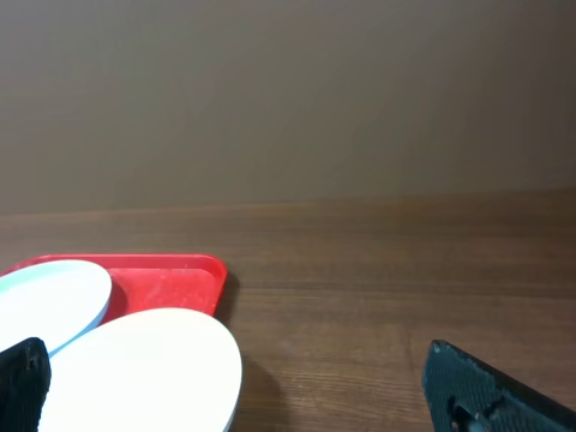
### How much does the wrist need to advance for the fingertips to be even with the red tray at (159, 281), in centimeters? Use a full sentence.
To be level with the red tray at (159, 281), the gripper must still advance 30.8 centimeters.

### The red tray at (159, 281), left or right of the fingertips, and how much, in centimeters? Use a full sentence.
The sideways correction needed to align the end effector with the red tray at (159, 281) is 9.2 centimeters left.

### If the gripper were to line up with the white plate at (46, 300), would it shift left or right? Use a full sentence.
Compared with the jaws, the white plate at (46, 300) is off to the left.

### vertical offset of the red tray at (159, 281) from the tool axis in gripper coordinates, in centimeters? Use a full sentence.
For the arm to point straight at the red tray at (159, 281), its up/down shift in the gripper's frame is 18.8 centimeters down.

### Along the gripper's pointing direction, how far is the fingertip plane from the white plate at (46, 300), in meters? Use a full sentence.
Projected onto the approach axis, the distance from the fingertips to the white plate at (46, 300) comes to 0.286 meters.

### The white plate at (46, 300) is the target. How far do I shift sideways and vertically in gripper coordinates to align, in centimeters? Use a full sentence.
The alignment correction needed for the white plate at (46, 300) in the end effector's frame is 21.8 centimeters left and 20.0 centimeters down.

